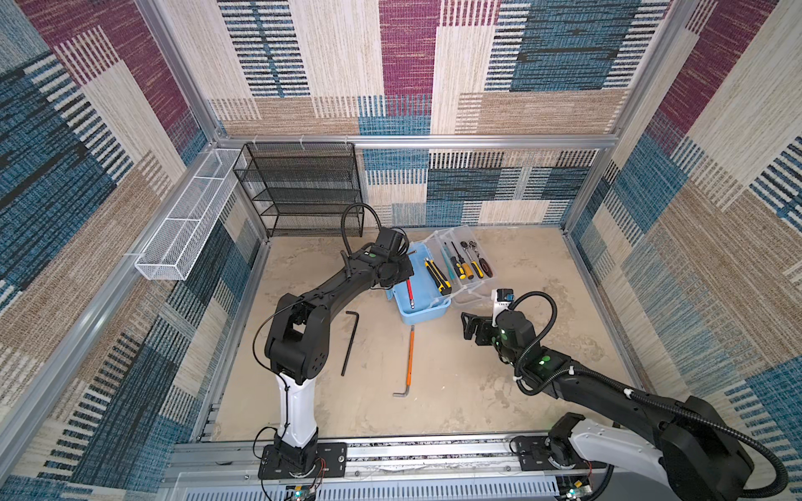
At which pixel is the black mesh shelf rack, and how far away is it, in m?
(297, 188), 1.126 m
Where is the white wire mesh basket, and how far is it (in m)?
(174, 246), 0.727 m
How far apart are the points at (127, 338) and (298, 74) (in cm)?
72.9
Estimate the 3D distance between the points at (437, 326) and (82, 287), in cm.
79.1
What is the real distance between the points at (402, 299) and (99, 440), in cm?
69.4
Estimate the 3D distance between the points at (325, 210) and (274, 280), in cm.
31.4
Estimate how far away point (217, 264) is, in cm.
97.0
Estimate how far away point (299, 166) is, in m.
1.054
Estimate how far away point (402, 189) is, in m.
1.137
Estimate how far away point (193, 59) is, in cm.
79.6
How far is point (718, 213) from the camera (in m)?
0.664
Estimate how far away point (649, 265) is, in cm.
86.3
